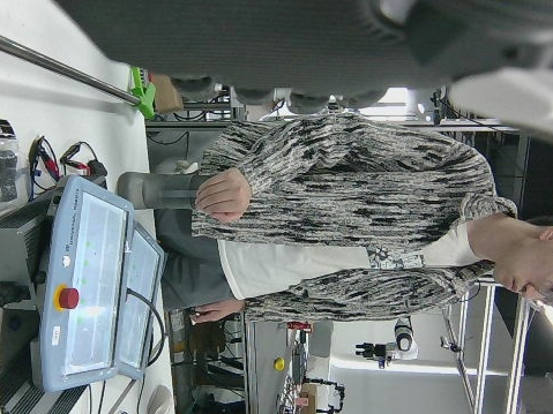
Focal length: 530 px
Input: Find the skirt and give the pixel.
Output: I'd need a view that shows the skirt, and this one doesn't.
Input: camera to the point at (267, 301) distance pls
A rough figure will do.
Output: 128 cm
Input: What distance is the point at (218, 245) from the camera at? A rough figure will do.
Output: 121 cm
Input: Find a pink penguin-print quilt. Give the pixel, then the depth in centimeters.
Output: I don't see any pink penguin-print quilt in this image.
